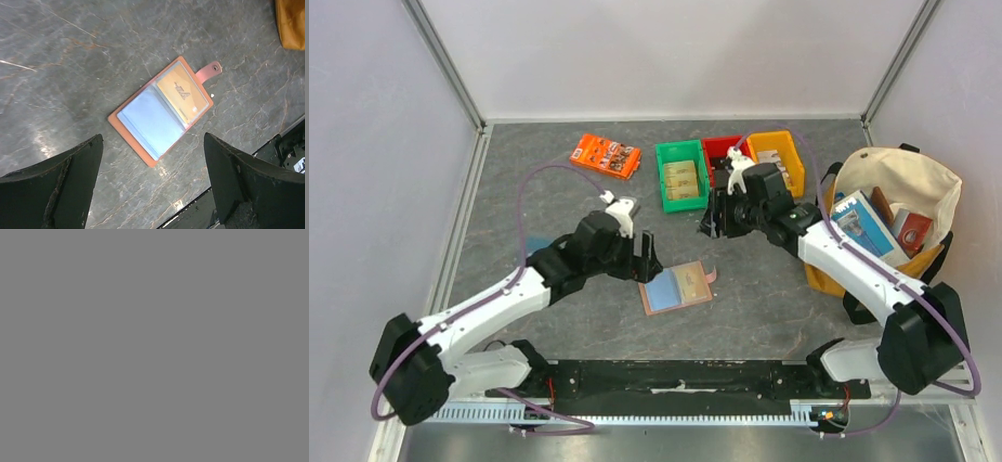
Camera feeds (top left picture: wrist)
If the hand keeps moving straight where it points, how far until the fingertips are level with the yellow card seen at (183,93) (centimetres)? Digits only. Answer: 14.4
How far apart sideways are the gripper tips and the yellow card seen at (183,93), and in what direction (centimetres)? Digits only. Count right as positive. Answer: +4.9
